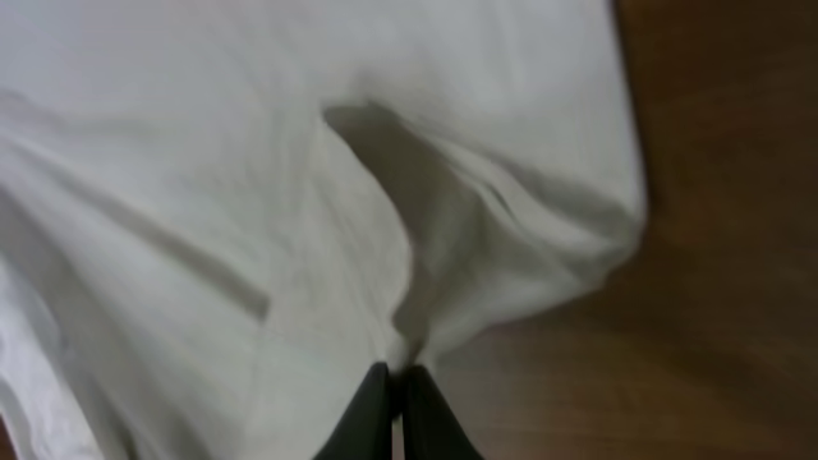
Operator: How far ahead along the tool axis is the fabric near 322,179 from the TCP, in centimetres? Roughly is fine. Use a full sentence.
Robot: Counting only the direction the gripper points, the fabric near 322,179 is ahead of the jaw tips by 8 cm.
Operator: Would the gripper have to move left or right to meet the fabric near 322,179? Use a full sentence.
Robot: To bring the tool in line with the fabric near 322,179, nudge it left.
